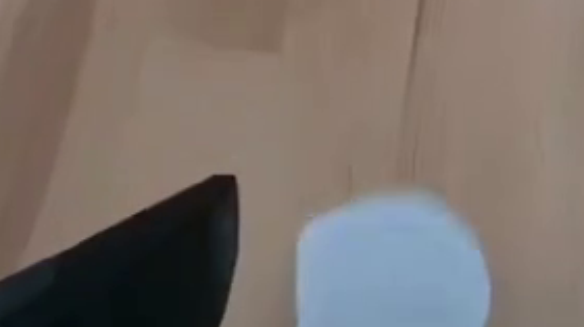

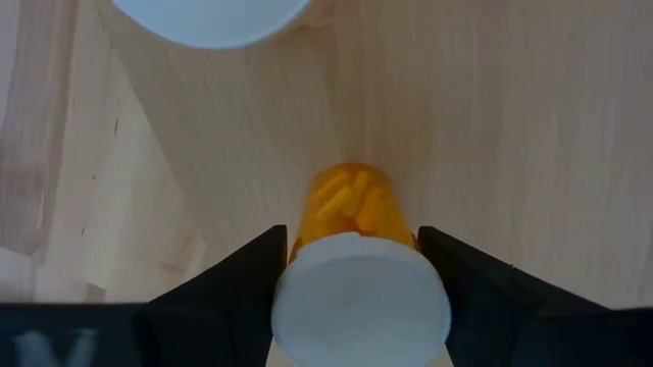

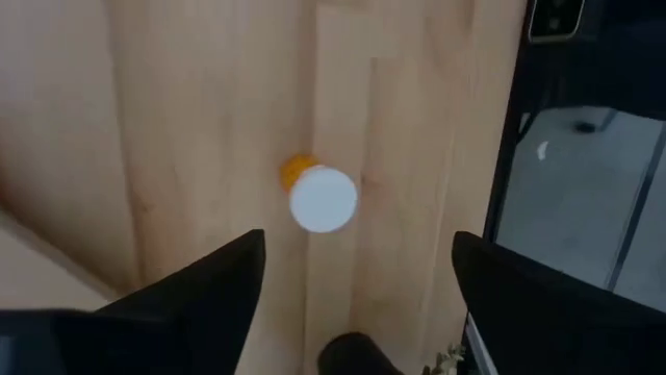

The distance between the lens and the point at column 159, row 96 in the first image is 24.2 cm.
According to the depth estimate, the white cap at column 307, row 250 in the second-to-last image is 8.0 cm from the camera.
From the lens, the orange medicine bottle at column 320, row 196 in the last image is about 22.1 cm away.
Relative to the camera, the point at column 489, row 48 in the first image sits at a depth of 23.8 cm.
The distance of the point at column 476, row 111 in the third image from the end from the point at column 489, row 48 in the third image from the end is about 2.5 cm.
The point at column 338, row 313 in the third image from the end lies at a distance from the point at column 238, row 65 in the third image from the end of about 12.8 cm.
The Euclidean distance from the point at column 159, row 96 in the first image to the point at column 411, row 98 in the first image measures 8.7 cm.
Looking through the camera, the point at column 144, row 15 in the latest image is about 21.7 cm away.
